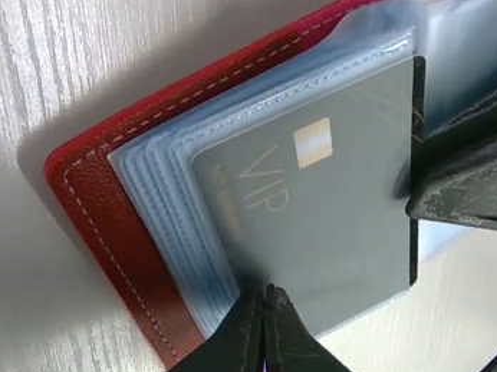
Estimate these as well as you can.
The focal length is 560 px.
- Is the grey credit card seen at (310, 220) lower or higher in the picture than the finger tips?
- higher
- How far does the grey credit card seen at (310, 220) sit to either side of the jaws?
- 0.5 inches to the right
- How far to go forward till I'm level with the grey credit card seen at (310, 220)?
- about 0.4 inches
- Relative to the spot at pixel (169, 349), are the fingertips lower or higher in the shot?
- higher
